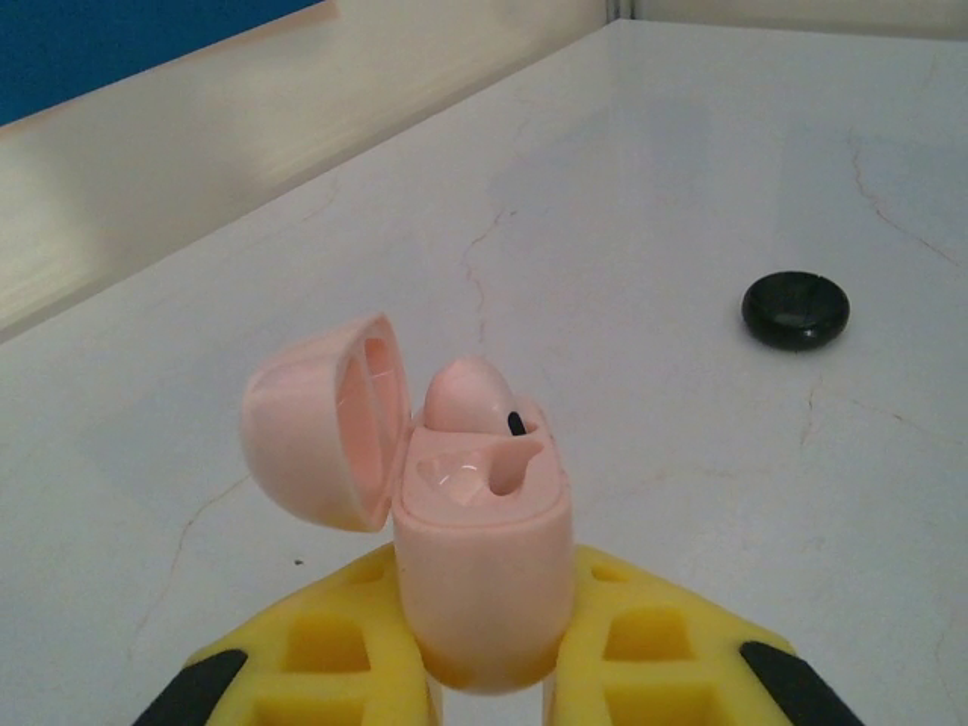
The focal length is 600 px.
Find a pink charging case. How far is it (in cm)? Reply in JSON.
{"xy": [338, 449], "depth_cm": 6.4}
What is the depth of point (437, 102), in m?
0.659
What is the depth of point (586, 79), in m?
0.618
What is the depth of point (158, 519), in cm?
29.8
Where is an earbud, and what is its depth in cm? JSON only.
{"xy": [469, 397], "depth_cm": 8.4}
